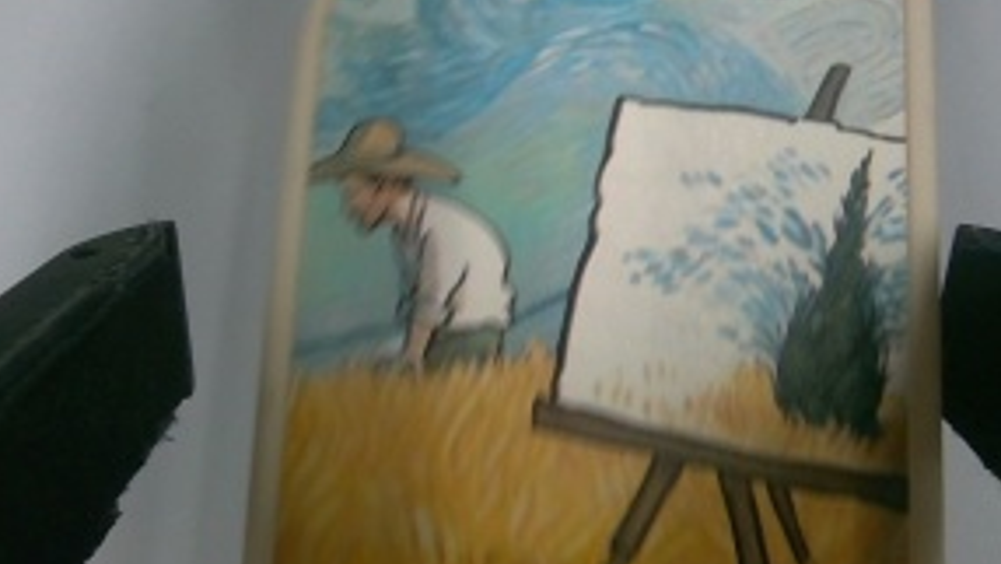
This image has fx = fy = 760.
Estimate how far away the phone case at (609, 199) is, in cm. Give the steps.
Real span ≈ 7.6 cm
Edge pixels: (285, 199), (932, 199)
Span in the image = 932 - 285 = 647 px
Distance from the camera = focal length × real span / span in the image = 760 × 7.6 / 647 = 8.9 cm
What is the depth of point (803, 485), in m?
0.085
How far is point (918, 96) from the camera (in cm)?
9.1
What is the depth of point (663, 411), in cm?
8.6
